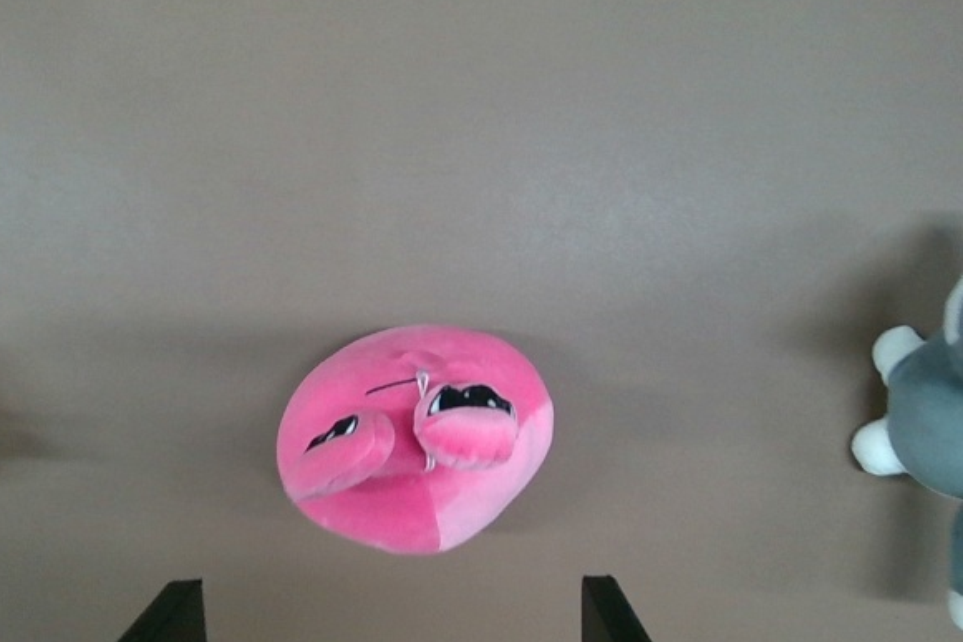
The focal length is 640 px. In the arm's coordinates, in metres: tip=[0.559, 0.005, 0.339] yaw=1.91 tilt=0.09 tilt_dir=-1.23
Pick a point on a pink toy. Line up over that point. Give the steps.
Pink toy: pixel (418, 442)
Spot straight below the gripper: (442, 438)
Gap right in the picture ≈ -0.015 m
Gap up in the picture ≈ -0.010 m
Picture right, in the arm's axes = (cos(yaw), sin(yaw)) = (cos(1.91), sin(1.91)) = (-0.333, 0.943)
Picture up, in the arm's axes = (-sin(yaw), cos(yaw)) = (-0.943, -0.333)
Move = gap right * picture right + gap up * picture up = -0.015 * (-0.333, 0.943) + (-0.010) * (-0.943, -0.333) = (0.014, -0.011) m
New position = tip + move = (0.559, 0.005) + (0.014, -0.011) = (0.573, -0.006) m
Distance to move = sqrt(0.014^2 + (-0.011)^2) = 0.018 m
Already lined up (within 0.02 m)? 0.018 < 0.02, so yes
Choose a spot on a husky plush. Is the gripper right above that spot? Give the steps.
Husky plush: pixel (929, 437)
Spot straight below the gripper: (442, 438)
Gap right in the picture ≈ 0.311 m
Gap up in the picture ≈ -0.028 m
Picture right, in the arm's axes = (cos(yaw), sin(yaw)) = (cos(1.91), sin(1.91)) = (-0.333, 0.943)
Picture up, in the arm's axes = (-sin(yaw), cos(yaw)) = (-0.943, -0.333)
Move = gap right * picture right + gap up * picture up = 0.311 * (-0.333, 0.943) + (-0.028) * (-0.943, -0.333) = (-0.077, 0.303) m
New position = tip + move = (0.559, 0.005) + (-0.077, 0.303) = (0.482, 0.308) m
Distance to move = sqrt((-0.077)^2 + 0.303^2) = 0.313 m
Lined up (within 0.02 m)? 0.313 >= 0.02, so no
